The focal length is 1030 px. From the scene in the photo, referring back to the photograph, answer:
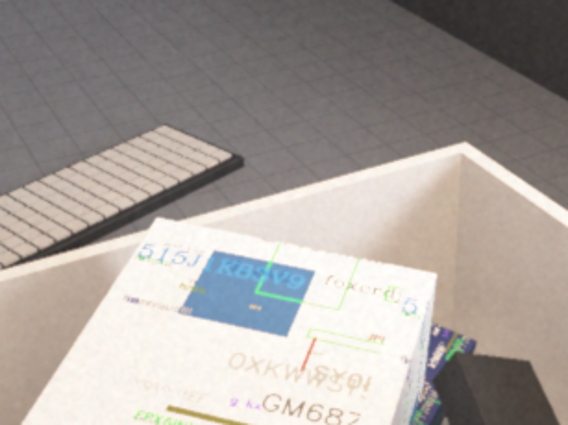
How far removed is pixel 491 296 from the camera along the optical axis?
0.78m

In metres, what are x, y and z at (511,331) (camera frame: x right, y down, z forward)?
(0.170, 0.089, 0.764)

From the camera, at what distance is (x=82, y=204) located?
103.6cm

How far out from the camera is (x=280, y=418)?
511 mm

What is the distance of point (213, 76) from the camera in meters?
1.34

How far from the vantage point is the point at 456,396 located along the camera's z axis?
25.21 inches

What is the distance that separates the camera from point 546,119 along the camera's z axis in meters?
1.19

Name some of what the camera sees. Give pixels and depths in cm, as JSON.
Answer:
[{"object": "box", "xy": [230, 401], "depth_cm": 52.0}, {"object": "keyboard", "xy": [60, 209], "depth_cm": 102.4}]

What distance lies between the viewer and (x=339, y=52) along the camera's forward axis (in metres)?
1.39

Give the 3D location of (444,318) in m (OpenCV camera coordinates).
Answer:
(0.132, 0.087, 0.838)

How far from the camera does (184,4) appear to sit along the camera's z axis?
158.4 cm
